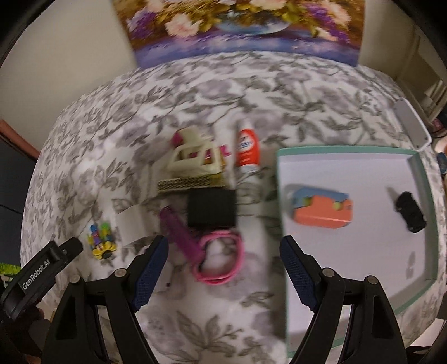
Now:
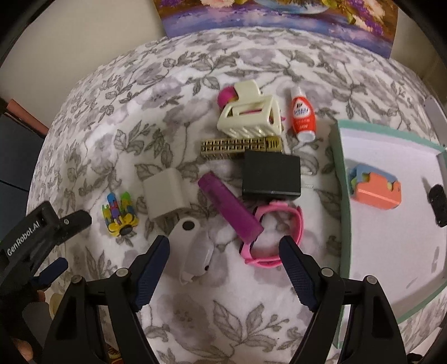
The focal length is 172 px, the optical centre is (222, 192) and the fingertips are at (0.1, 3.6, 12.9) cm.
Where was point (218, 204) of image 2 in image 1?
[172, 233]
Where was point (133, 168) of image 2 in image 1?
[110, 202]
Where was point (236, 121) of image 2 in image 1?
[181, 165]
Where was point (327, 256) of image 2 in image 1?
[272, 274]
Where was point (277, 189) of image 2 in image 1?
[216, 220]
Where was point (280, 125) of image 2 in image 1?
[218, 164]
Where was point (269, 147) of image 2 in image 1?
[212, 183]
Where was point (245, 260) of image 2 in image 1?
[197, 279]
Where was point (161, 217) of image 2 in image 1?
[131, 245]
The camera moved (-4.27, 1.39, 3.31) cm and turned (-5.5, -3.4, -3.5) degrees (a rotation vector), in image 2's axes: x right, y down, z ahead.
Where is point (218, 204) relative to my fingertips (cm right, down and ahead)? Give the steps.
In image 1: (172, 233)
Lens distortion: too large to triangulate
Depth ~ 15.4 cm
Right of the camera = (x - centre x) * depth / focal length = (218 - 222) * 15.4 / 172 = -0.4 cm
Down from the camera = (y - centre y) * depth / focal length = (204 - 192) * 15.4 / 172 = 1.1 cm
From the fingertips = (right, down, depth) - fingertips = (-0.4, 1.1, 15.4) - (0.1, 3.6, 12.9) = (-0.5, -2.5, 2.5) cm
Is that point where the fingertips would close? no
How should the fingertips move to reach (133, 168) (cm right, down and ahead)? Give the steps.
In image 1: (110, 202)
Lens distortion: too large to triangulate
Depth ~ 20.2 cm
Right of the camera ~ -11.7 cm
Down from the camera ~ -3.1 cm
From the fingertips = (right, down, depth) - fingertips = (-11.7, -3.1, 20.2) - (0.1, 3.6, 12.9) = (-11.8, -6.7, 7.3) cm
Is that point where the fingertips would close? no
